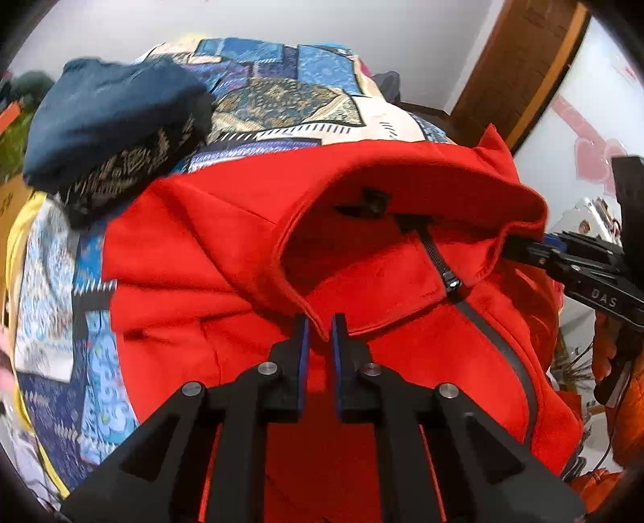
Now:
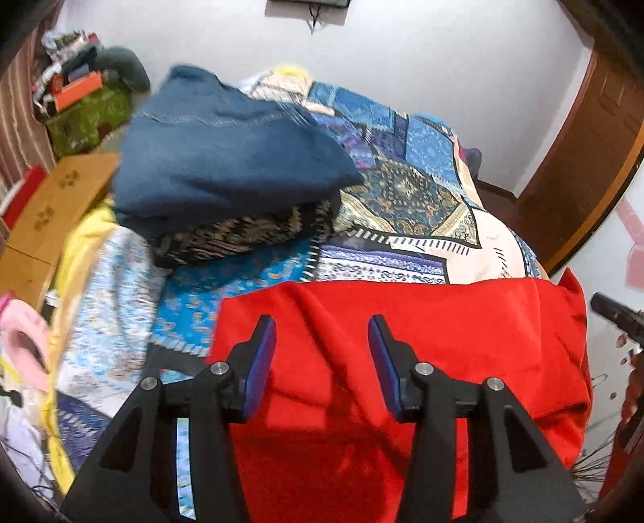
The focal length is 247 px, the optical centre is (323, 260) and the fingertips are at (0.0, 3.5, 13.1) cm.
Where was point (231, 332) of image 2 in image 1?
[115, 249]
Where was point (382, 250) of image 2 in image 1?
[247, 143]
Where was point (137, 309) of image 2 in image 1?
[62, 268]
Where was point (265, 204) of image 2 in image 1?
[129, 133]
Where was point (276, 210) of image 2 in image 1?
[143, 137]
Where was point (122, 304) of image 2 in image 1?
[51, 269]
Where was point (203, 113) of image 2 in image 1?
[87, 88]
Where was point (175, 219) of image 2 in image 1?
[66, 169]
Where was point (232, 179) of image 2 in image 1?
[97, 119]
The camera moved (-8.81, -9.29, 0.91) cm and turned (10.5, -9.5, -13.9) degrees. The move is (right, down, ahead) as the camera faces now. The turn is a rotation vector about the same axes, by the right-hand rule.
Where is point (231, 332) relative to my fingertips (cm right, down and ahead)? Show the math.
Match in image 1: (115, 249)
Lens distortion: too large to triangulate
Depth by eye ≈ 21.6 cm
Right of the camera ≈ -8.7 cm
Down from the camera ≈ 6.9 cm
Offset = (right, down, depth) - fingertips = (-8.7, 6.9, 21.6) - (0.0, 3.5, 13.1) = (-8.7, 3.4, 8.5) cm
Would the fingertips close on that exact spot? no
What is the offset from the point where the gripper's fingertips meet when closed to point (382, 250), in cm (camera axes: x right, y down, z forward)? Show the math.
Match in image 1: (247, 143)
Lens distortion: too large to triangulate
Depth by eye ≈ 29.9 cm
Right of the camera ≈ 7.3 cm
Down from the camera ≈ -1.2 cm
Offset = (right, down, depth) - fingertips = (7.3, -1.2, 29.9) - (0.0, 3.5, 13.1) = (7.3, -4.7, 16.8) cm
Would the fingertips close on that exact spot? no
